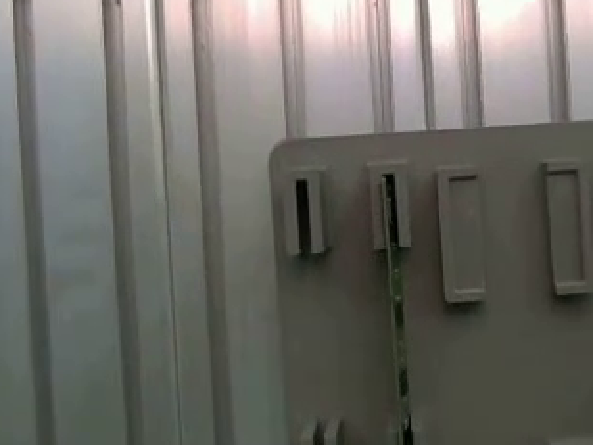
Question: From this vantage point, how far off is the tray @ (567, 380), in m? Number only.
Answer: 0.326

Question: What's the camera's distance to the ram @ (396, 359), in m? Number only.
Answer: 0.326

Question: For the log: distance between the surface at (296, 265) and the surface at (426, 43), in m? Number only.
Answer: 0.116

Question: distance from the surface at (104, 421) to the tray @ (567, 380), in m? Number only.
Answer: 0.207

